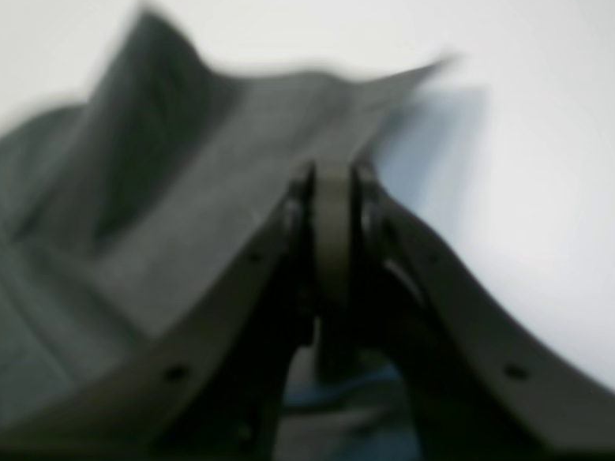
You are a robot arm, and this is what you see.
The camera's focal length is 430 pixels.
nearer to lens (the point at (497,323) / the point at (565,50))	the point at (497,323)
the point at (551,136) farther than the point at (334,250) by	7.2 cm
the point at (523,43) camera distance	18.6 cm
